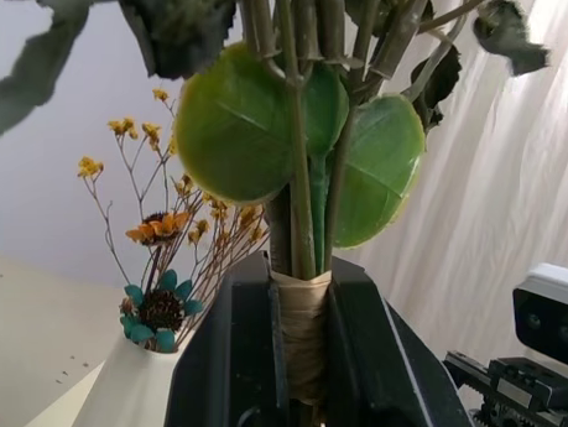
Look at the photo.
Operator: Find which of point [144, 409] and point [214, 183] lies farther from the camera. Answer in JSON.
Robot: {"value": "point [144, 409]"}
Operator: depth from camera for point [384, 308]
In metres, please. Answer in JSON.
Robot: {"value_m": 0.074}
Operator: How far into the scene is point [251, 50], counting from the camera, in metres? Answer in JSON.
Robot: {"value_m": 0.075}
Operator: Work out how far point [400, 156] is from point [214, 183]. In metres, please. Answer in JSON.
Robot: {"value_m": 0.033}
